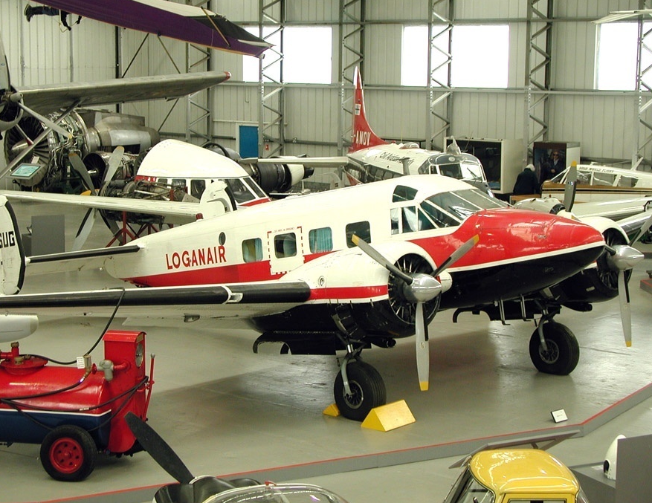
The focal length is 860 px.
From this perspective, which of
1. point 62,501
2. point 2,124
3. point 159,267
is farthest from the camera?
point 2,124

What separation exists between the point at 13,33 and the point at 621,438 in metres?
33.2

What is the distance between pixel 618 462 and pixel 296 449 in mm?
4011

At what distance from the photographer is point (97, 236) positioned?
77.7 ft

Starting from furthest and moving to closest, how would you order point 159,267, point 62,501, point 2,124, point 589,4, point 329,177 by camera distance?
point 329,177 → point 589,4 → point 2,124 → point 159,267 → point 62,501

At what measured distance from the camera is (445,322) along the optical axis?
15.5m

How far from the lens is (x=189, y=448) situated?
9.40m

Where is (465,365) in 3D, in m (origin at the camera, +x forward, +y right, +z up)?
(12.78, 2.06, -1.69)

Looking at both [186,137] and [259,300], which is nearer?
[259,300]

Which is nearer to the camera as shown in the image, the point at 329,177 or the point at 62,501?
the point at 62,501

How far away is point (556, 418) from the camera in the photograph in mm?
10136

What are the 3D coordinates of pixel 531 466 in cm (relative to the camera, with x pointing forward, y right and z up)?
(541, 128, -134)

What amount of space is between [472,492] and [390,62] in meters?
28.3

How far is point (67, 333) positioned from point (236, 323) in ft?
13.4

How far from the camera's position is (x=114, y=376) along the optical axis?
8672 millimetres

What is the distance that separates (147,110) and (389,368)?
1180 inches

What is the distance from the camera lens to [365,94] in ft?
110

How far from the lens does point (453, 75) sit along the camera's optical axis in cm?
3088

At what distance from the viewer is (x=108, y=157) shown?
28.4 meters

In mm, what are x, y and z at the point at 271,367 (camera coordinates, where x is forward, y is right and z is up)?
(12666, -796, -1702)

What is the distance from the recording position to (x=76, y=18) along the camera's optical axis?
3708 cm

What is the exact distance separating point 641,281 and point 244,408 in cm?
1110

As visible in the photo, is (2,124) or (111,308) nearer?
(111,308)
